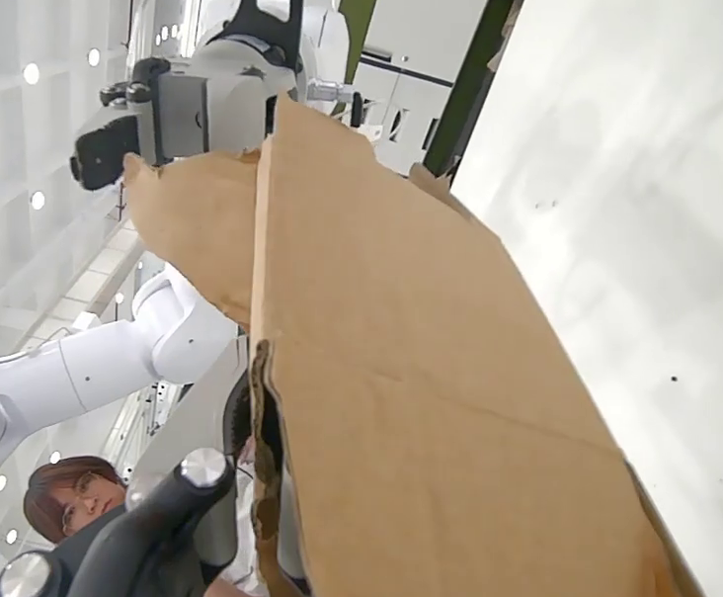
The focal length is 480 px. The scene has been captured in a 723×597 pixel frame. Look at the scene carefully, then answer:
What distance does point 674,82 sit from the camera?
0.297 m

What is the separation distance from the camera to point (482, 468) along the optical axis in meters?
0.079

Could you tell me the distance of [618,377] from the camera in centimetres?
29.1

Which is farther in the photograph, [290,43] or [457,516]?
[290,43]

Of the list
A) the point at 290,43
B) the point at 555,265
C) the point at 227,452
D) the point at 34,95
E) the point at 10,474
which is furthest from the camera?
the point at 34,95

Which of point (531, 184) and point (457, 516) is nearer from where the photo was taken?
point (457, 516)

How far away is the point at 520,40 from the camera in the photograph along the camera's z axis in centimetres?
49.4

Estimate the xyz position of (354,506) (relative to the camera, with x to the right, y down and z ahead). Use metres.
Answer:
(-0.001, 0.030, 0.066)

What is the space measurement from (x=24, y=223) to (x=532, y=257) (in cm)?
556.9

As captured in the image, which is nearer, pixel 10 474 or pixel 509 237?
pixel 509 237

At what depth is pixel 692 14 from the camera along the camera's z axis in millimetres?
293

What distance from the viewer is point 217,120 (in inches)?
8.29

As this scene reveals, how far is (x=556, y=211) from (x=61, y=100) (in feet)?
19.232

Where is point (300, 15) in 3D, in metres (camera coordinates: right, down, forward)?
(-0.033, -0.154, 0.261)

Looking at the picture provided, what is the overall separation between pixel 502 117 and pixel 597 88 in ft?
0.468

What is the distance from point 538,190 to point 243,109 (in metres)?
0.283

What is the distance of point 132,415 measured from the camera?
4692mm

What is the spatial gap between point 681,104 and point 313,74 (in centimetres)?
21.1

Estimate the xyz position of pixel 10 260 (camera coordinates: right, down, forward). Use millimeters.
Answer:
(-3650, -425, 4384)

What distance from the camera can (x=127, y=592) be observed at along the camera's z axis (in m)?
0.056

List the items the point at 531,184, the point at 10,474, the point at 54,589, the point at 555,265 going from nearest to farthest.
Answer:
the point at 54,589
the point at 555,265
the point at 531,184
the point at 10,474

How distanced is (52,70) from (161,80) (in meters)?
5.750

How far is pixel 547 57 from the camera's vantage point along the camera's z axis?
0.439m
